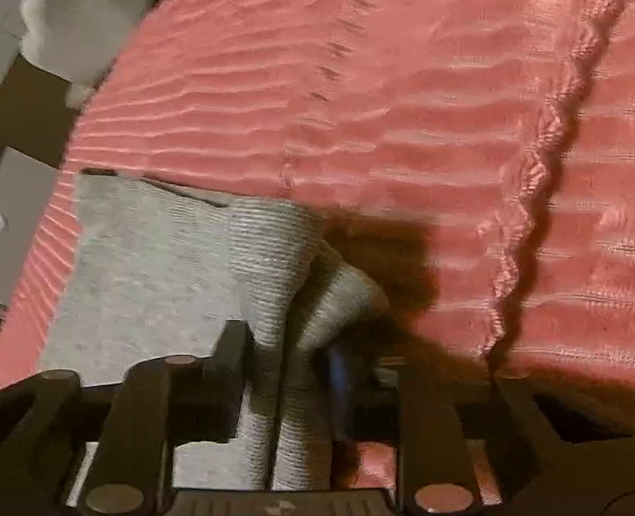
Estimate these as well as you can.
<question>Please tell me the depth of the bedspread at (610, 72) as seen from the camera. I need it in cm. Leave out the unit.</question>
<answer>13.3</answer>
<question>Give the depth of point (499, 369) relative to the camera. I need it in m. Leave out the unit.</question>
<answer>0.136</answer>
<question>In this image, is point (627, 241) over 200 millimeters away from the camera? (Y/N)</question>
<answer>N</answer>
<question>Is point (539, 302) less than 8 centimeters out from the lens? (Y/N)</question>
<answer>N</answer>
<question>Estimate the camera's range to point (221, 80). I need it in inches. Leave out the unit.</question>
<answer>12.2</answer>
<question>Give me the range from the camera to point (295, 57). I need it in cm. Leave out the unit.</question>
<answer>25.8</answer>
